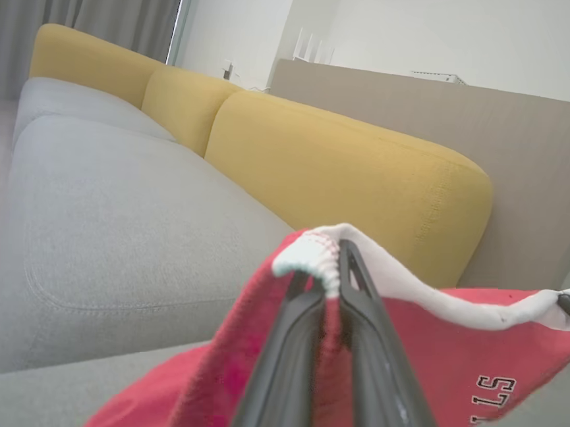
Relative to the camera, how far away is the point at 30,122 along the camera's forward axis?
1125 mm

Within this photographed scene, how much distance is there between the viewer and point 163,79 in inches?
83.16

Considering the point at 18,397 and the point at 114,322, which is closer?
the point at 18,397

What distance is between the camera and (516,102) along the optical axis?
76.6 cm

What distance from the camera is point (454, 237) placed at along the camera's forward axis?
67.7 centimetres

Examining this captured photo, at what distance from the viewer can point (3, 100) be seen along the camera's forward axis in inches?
104.58

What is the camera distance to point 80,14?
2.838 metres

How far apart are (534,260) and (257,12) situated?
1.962 m

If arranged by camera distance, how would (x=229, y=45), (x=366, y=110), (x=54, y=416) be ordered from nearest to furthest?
(x=54, y=416), (x=366, y=110), (x=229, y=45)

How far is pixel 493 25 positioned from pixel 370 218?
0.997 meters

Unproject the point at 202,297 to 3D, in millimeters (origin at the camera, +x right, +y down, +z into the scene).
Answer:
(-113, 118, 464)

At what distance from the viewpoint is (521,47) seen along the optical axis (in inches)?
40.02

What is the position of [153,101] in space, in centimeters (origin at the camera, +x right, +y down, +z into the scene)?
(-81.8, -70.8, 217.6)

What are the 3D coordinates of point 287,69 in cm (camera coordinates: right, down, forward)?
(1.9, -72.2, 164.1)

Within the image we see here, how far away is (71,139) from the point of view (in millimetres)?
924

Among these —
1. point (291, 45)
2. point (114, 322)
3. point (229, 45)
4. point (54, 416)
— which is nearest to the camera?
point (54, 416)

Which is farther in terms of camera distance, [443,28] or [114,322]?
[443,28]

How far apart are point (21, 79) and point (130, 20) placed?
39.27 inches

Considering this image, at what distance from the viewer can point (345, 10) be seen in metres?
1.749

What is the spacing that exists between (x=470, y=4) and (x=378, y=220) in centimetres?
110.5

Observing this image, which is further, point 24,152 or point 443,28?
point 443,28

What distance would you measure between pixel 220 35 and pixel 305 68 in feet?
3.643

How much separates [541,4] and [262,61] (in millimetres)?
1311
